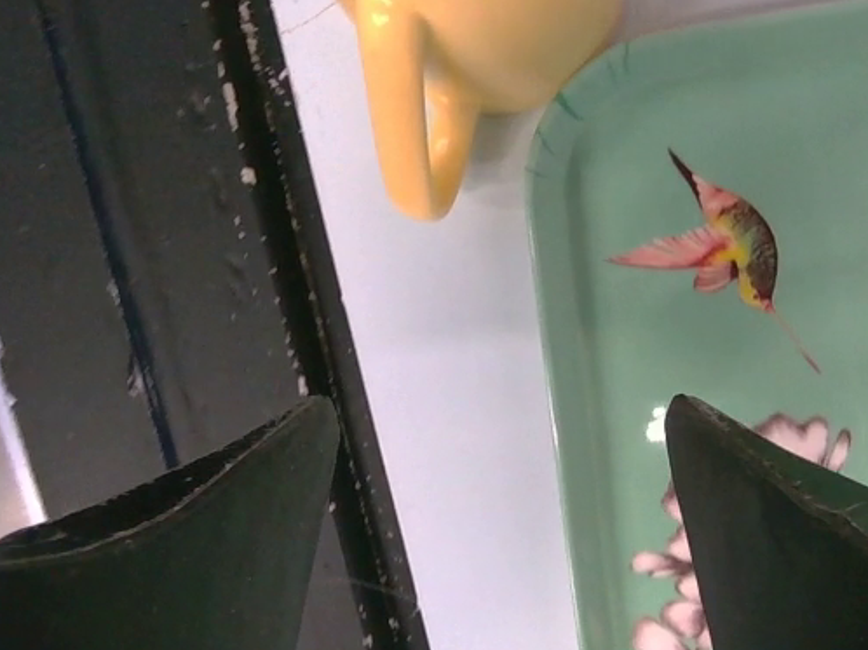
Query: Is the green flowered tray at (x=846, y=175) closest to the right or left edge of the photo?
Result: right
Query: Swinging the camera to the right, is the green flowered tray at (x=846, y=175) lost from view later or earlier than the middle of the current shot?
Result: later
